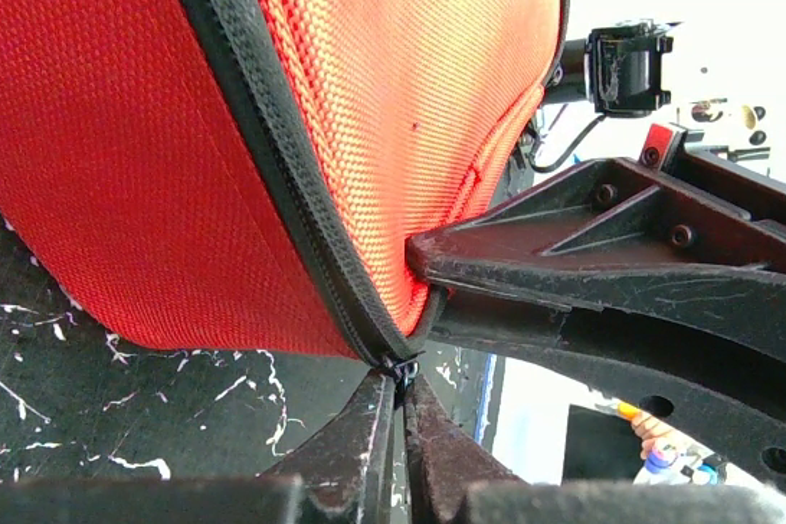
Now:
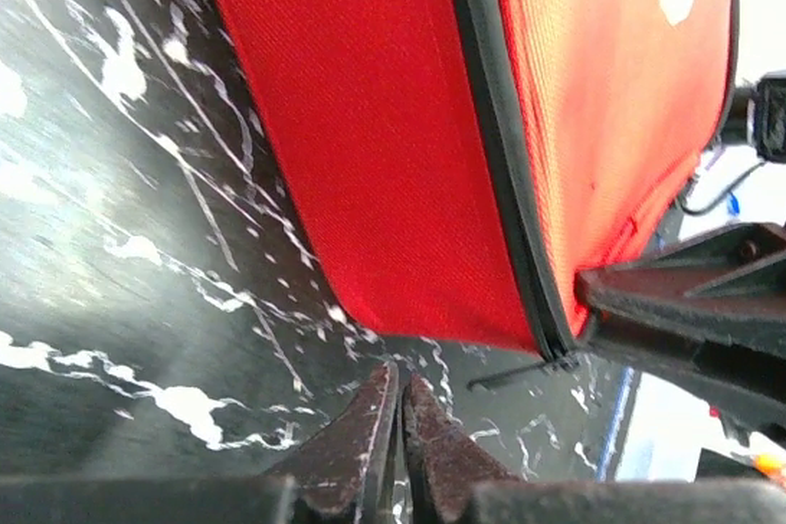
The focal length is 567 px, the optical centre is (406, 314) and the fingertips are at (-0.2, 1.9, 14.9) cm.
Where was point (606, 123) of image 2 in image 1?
[420, 38]
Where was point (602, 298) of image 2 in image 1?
[443, 270]
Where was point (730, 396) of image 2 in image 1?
[606, 372]
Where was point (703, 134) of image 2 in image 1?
[543, 62]
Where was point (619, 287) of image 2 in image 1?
[463, 252]
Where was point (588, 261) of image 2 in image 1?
[423, 222]
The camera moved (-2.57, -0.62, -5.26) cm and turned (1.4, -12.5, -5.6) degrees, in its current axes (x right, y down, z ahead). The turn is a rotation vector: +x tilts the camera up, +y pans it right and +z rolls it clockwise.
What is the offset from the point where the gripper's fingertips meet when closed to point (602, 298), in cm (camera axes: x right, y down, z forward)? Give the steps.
Match in image 1: (443, 270)
Lens distortion: small
With the camera's turn undone = (443, 270) rotated by (-1.4, 12.5, 5.6) degrees = (574, 293)
Disparity in x = 574 - 602 = -28 px
Pixels from centre = 574 - 406 = 168 px
Depth = (focal length · move right - pixels from centre · move ahead) / disparity = (567 · (-2.57) - 168 · (-5.26)) / (-28) = (-1457.19 - (-883.68)) / (-28) = -573.51 / (-28) = 20.5 cm
Right of the camera = (x - centre x) · depth / focal length = (602 - 406) · 20.5 / 567 = 7.1 cm
Down from the camera = (y - centre y) · depth / focal length = (298 - 314) · 20.5 / 567 = -0.6 cm
From the fingertips = (right, down, depth) - fingertips = (7.1, -0.6, 20.5) - (-0.2, 1.9, 14.9) = (7.3, -2.5, 5.6) cm
Is that point where the fingertips would close? no
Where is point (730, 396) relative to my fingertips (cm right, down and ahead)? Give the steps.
Match in image 1: (606, 372)
Lens distortion: too large to triangulate
Depth by eye ≈ 19.6 cm
Right of the camera ≈ 11.4 cm
Down from the camera ≈ 2.9 cm
From the fingertips = (right, down, depth) - fingertips = (11.4, 2.9, 19.6) - (-0.2, 1.9, 14.9) = (11.6, 1.0, 4.7) cm
Is that point where the fingertips would close? no
